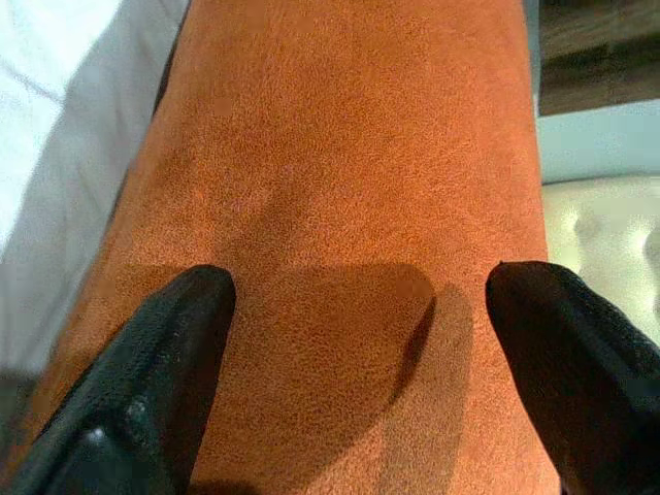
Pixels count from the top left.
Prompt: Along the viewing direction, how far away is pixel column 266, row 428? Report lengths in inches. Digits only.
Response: 3.7

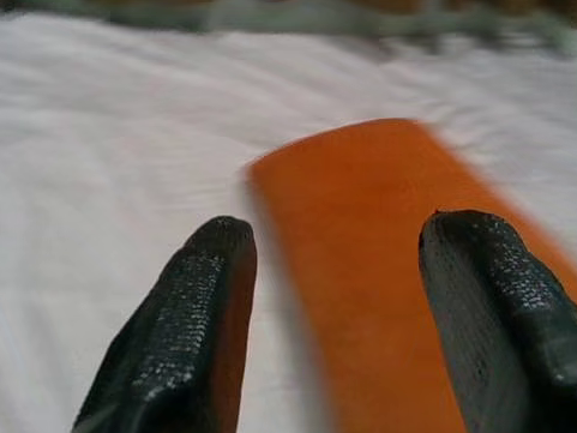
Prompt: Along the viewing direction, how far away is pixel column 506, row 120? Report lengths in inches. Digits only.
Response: 31.1

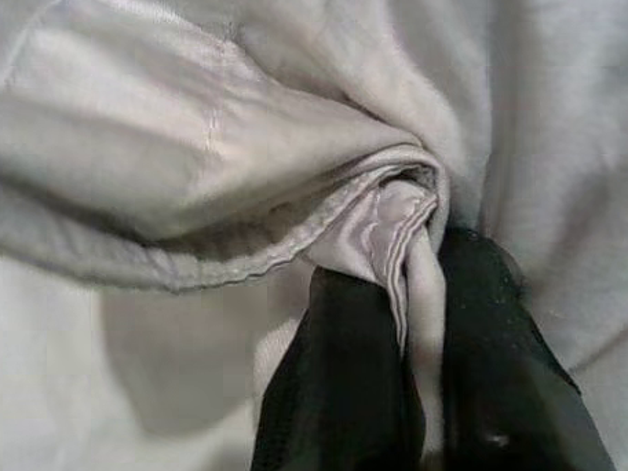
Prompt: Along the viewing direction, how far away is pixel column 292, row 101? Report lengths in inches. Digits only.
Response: 3.5

